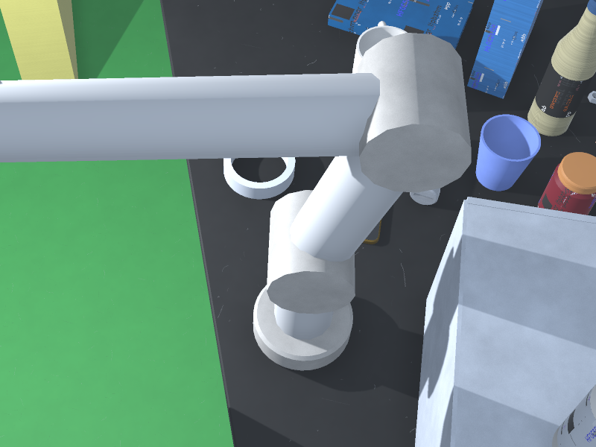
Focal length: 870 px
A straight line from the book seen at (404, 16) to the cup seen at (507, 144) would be one foot long.
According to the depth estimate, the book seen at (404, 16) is four feet from the camera.
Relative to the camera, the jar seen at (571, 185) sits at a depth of four feet.
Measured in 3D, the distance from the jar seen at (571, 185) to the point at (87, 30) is six feet.
